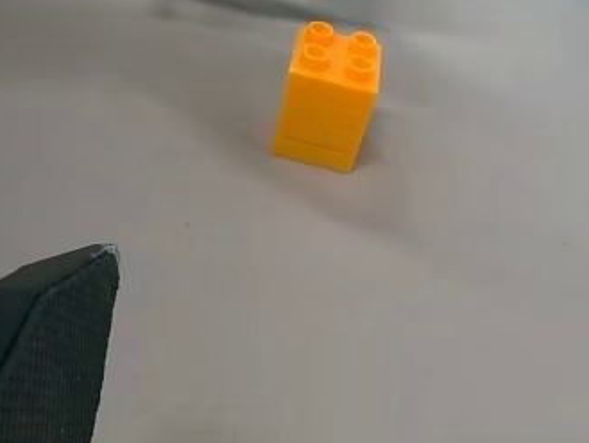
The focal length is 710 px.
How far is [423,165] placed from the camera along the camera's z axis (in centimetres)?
26.6

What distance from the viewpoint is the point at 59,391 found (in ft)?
0.256

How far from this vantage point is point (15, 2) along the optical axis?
0.908ft

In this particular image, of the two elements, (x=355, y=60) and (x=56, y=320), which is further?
(x=355, y=60)

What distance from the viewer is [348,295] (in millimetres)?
218

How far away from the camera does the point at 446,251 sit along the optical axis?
238 millimetres

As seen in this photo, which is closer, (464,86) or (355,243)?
(355,243)

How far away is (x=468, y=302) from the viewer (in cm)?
22.5

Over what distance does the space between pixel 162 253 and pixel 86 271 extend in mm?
126

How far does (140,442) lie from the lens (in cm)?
17.4

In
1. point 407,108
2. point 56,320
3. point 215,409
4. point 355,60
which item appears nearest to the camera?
point 56,320

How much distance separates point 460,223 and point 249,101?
0.297 ft

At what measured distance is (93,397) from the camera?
91mm

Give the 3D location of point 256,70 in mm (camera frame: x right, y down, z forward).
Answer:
(-15, -60, 283)

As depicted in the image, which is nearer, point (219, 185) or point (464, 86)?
point (219, 185)

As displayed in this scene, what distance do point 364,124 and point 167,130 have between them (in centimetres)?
6.9

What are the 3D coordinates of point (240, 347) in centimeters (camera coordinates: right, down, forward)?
(-1.5, 3.4, 19.7)

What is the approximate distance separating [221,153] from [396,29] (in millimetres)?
127

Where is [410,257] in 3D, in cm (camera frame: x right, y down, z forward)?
(3.8, 1.2, 23.4)

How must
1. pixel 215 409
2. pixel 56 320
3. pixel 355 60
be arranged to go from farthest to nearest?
pixel 355 60
pixel 215 409
pixel 56 320

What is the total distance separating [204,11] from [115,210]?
121mm

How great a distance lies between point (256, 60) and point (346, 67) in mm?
73

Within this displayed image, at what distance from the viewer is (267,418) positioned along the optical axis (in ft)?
0.606
